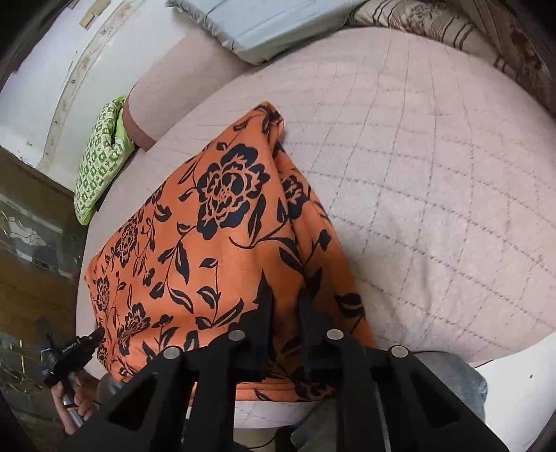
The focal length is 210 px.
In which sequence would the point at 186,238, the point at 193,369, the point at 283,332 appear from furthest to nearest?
the point at 186,238
the point at 283,332
the point at 193,369

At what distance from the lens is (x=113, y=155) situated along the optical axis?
22.84 inches

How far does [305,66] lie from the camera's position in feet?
1.01

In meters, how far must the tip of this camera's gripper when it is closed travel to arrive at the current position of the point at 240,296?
0.03

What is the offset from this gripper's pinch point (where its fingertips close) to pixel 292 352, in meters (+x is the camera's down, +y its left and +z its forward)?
(0.027, -0.005, -0.023)

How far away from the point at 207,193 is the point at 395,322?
7.27 inches

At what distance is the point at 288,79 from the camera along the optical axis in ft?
1.02

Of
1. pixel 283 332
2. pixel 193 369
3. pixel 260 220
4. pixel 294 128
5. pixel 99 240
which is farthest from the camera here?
pixel 99 240

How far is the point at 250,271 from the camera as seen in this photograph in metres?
0.14

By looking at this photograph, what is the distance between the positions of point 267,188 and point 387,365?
0.13 m

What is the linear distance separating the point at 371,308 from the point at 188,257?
15.2 centimetres

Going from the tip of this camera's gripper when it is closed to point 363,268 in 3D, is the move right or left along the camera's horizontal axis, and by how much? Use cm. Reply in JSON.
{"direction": "right", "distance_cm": 5.6}

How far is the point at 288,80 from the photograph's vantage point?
30.9 centimetres

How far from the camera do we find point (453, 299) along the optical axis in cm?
10.0

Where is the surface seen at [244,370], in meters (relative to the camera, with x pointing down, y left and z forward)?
(0.048, 0.013, 0.066)

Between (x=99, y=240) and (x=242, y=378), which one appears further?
(x=99, y=240)

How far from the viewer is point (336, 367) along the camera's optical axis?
0.07 meters

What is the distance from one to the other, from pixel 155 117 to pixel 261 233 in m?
0.70

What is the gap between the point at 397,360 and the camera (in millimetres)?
61

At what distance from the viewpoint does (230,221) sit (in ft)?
0.52

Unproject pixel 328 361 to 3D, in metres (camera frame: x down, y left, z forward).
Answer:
(0.046, -0.018, 0.068)

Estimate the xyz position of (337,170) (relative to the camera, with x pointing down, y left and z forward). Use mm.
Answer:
(-61, -52, 186)

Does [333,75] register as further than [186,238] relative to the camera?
Yes

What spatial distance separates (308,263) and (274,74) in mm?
407

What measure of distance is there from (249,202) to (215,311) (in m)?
0.08

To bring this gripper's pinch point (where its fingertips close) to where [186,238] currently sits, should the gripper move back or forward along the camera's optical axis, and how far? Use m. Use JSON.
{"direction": "forward", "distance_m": 0.056}

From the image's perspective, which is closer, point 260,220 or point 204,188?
point 260,220
